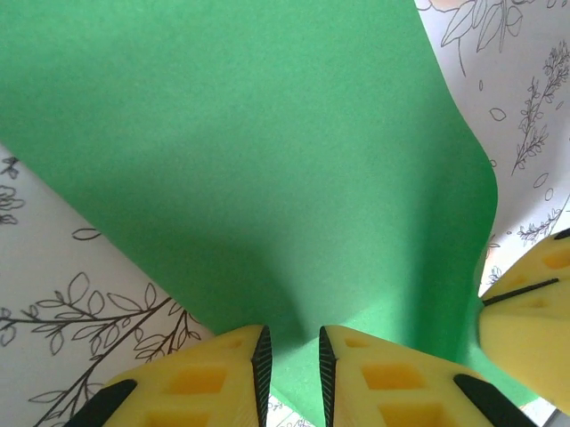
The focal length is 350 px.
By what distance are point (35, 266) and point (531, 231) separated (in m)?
0.179

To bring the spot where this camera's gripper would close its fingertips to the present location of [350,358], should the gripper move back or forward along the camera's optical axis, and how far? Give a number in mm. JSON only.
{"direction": "back", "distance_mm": 24}

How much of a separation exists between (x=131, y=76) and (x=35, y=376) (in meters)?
0.064

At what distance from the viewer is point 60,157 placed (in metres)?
0.064

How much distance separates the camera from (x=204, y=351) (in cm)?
7.4

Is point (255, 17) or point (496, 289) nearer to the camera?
point (255, 17)

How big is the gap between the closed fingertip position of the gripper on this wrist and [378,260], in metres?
0.036

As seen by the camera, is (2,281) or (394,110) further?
(394,110)

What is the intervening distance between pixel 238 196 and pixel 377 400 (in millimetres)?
51

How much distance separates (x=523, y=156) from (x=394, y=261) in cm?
7.7

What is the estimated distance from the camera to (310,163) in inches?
3.52

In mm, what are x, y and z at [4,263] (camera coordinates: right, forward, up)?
(-53, 64, -9)

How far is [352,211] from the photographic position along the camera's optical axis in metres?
0.099

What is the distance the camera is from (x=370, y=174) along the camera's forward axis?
99mm

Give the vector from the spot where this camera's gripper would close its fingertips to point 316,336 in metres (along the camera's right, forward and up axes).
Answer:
(0.007, 0.008, -0.002)

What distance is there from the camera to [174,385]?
0.068 metres

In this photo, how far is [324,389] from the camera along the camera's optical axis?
0.293ft

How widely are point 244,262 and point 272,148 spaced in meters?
0.029

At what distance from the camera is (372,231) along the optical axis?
0.341ft

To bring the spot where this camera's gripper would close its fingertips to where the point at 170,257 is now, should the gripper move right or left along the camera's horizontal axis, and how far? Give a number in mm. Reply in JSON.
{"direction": "left", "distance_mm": 28}

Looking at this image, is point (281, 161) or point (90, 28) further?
point (281, 161)

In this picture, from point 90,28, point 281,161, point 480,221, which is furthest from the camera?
point 480,221

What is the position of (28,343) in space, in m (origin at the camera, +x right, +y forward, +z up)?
(-0.052, 0.068, -0.026)

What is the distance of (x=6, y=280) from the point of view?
0.211 feet

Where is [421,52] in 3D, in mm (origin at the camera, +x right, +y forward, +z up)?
(39, 101, 47)

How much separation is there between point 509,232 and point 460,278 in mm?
37

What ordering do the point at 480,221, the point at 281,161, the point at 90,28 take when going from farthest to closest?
the point at 480,221 > the point at 281,161 > the point at 90,28
